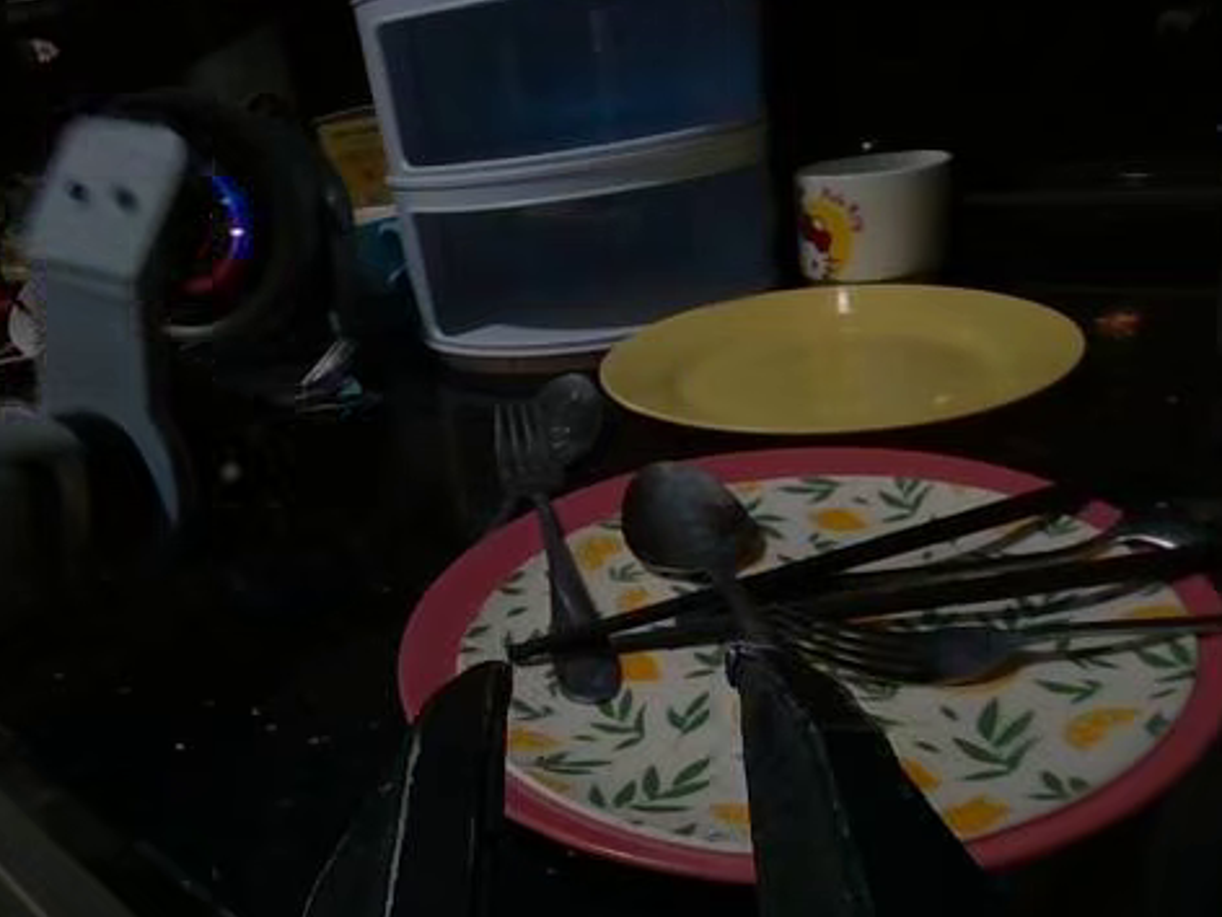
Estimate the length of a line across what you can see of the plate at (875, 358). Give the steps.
Physical size ~ 21.1 cm
Endpoints: (607, 358), (1078, 358)
Size in pixels = 1078 - 607 = 471 px
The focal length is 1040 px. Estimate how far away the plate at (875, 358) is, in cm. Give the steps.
Distance = focal length * physical size / size in pixels = 1040 * 21.1 / 471 = 46.6 cm
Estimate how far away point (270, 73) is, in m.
0.718
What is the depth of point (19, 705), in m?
0.337
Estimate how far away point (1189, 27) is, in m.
0.489
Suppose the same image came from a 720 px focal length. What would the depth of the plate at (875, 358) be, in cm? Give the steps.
Distance = focal length * physical size / size in pixels = 720 * 21.1 / 471 = 32.3 cm
